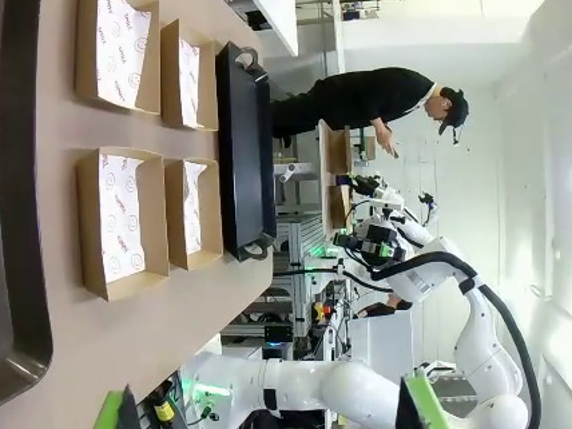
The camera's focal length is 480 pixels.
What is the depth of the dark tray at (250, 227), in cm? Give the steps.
Real size ≈ 40.5 cm
Edge pixels: (240, 48), (251, 257)
Apparent size = √((251 − 240)² + (257 − 48)²) = 209 px
Distance = focal length × real size ÷ apparent size = 480 × 40.5 ÷ 209 = 93.0 cm
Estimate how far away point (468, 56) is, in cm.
412.9
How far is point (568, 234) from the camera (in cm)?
323.9
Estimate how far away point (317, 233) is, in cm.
299.8
